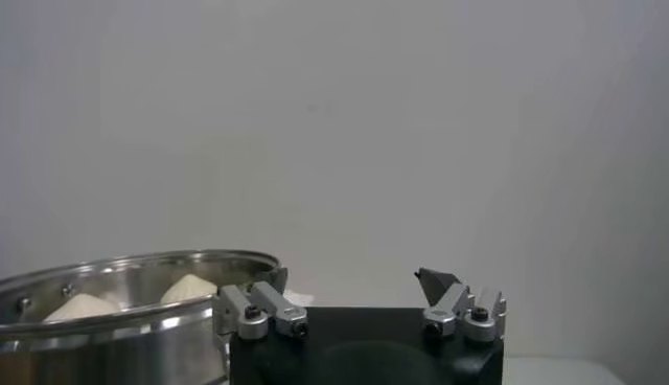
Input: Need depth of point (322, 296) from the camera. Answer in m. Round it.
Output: Approximately 0.66 m
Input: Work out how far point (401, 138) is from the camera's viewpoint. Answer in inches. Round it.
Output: Approximately 25 in
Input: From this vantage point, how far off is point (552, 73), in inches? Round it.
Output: Approximately 23 in
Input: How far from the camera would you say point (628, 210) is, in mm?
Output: Approximately 559 mm
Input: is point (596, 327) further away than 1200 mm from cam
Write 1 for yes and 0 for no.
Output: 0
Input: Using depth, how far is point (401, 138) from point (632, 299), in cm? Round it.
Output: Approximately 47 cm
